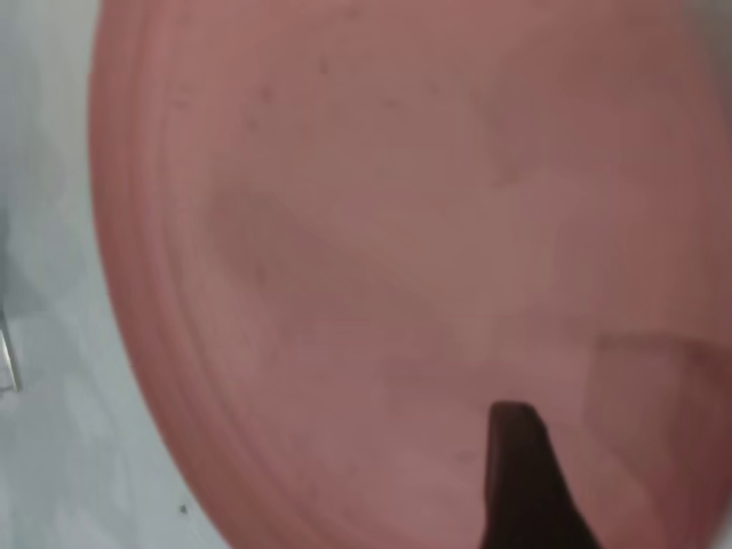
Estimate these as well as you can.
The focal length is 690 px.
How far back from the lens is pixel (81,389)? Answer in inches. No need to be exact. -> Pixel (81,389) lies at roughly 14 inches from the camera.
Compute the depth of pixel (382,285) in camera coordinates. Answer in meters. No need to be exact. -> The estimated depth of pixel (382,285) from the camera is 0.18 meters.
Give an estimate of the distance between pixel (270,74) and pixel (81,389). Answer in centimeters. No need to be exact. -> Going straight from pixel (270,74) to pixel (81,389) covers 22 centimeters.
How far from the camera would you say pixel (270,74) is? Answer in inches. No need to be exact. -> The depth of pixel (270,74) is 8 inches.
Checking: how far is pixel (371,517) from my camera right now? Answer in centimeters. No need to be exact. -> Pixel (371,517) appears at a camera distance of 21 centimeters.
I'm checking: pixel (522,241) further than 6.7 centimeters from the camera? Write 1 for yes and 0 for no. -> 1
